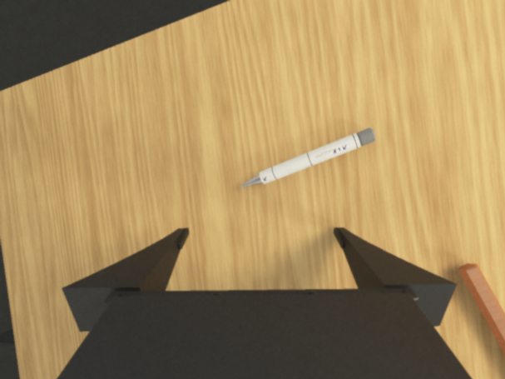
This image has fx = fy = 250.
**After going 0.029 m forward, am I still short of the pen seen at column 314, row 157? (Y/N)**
N

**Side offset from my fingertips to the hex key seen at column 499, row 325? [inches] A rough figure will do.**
5 in right

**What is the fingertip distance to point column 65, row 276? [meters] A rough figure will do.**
~0.21 m

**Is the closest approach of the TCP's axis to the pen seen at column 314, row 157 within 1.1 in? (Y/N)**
N

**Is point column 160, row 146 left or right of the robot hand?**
Left

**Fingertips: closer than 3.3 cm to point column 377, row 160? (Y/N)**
N

